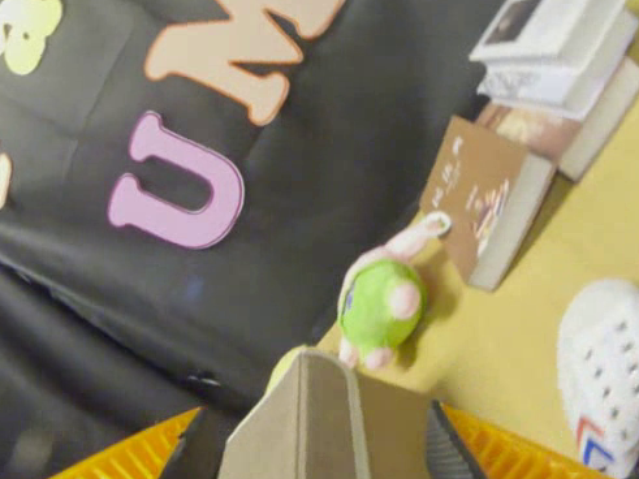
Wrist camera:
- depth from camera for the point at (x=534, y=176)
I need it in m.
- 0.384 m.
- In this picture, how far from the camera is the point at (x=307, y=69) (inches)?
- About 31.1 in from the camera.
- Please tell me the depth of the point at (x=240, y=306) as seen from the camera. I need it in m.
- Around 1.053 m.
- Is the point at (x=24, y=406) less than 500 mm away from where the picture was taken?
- No
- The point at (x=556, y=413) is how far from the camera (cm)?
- I'd estimate 28.5 cm.
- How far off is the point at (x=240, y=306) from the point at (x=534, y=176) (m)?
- Around 0.831 m.
